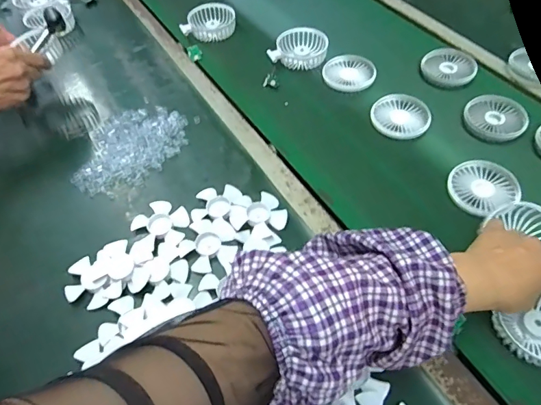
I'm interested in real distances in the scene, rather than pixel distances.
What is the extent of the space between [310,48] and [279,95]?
131 mm

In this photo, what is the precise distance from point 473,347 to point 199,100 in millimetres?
522

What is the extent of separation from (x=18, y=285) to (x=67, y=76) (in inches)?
16.69

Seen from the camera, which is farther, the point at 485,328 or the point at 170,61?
the point at 170,61

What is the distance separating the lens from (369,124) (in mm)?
646

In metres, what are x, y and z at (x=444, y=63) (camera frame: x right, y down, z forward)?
(0.303, -0.241, 0.723)

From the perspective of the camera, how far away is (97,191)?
1.903 feet

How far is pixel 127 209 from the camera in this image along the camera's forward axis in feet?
1.826

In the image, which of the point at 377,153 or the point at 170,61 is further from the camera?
the point at 170,61

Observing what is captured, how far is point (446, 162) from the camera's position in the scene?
593 millimetres

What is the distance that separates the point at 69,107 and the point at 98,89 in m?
0.069

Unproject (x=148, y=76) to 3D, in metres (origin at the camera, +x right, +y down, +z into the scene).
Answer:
(-0.214, -0.219, 0.724)

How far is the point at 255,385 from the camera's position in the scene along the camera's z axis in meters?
0.240

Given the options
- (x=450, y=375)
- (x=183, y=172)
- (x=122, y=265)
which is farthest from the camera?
(x=183, y=172)

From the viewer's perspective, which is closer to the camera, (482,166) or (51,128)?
(482,166)

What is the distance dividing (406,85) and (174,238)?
1.505 ft

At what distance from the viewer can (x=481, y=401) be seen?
40.2 centimetres

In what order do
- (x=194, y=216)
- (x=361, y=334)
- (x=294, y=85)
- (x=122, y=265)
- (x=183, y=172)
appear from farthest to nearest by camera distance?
(x=294, y=85) → (x=183, y=172) → (x=194, y=216) → (x=122, y=265) → (x=361, y=334)

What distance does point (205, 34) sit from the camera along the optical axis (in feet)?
2.634

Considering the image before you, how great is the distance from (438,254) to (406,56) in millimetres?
538

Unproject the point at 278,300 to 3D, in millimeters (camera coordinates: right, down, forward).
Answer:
(5, 63, 262)

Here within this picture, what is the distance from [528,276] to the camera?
371mm

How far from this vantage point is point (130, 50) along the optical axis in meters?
0.783
